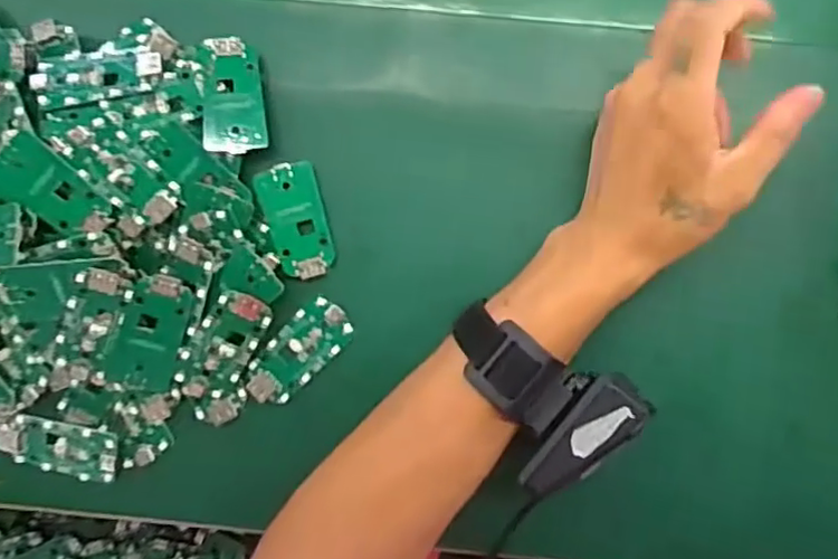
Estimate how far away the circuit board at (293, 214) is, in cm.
36.6
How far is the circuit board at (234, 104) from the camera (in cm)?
36.3
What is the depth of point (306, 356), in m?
0.36
